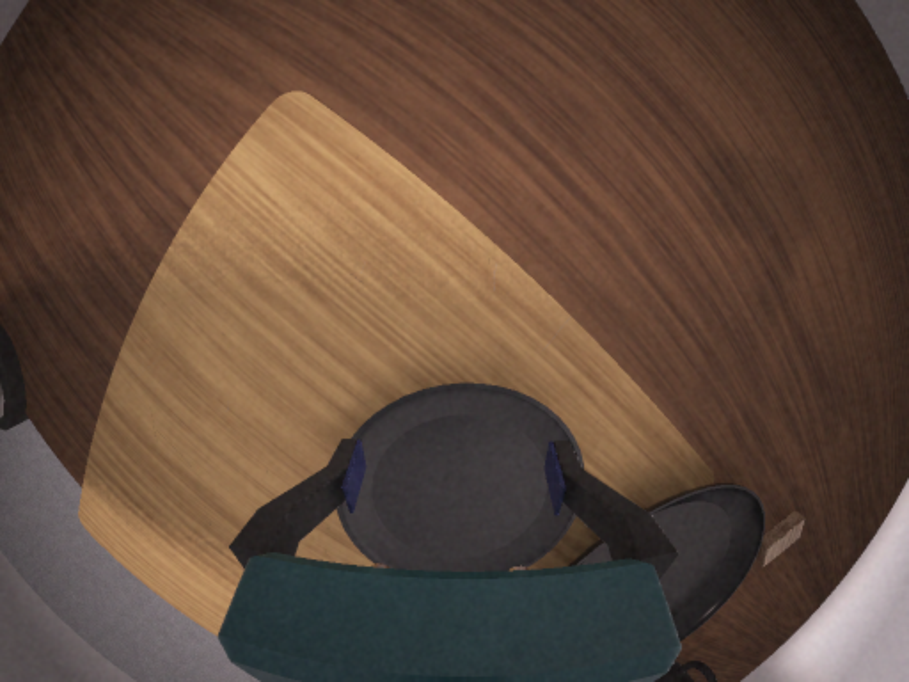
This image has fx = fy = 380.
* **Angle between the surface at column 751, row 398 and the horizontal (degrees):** 0
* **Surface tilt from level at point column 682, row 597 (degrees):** 1
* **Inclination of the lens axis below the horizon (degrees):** 78
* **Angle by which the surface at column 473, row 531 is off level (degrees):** 0
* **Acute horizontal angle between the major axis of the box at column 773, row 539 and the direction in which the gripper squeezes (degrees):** 19
